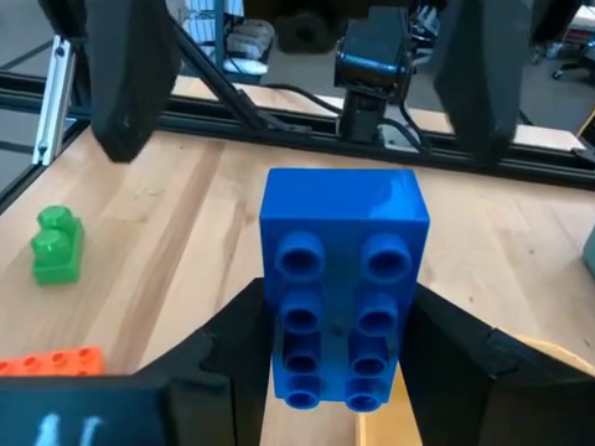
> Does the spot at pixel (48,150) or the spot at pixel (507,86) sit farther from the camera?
The spot at pixel (48,150).
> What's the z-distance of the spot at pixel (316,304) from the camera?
9.0 cm.
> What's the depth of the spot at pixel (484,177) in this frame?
52.4 cm.
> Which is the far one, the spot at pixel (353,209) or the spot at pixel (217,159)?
The spot at pixel (217,159).
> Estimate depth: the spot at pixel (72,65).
46.0 cm.
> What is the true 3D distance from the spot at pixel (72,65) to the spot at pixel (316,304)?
50.0 cm.
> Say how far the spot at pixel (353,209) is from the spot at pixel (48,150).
46.8 cm.
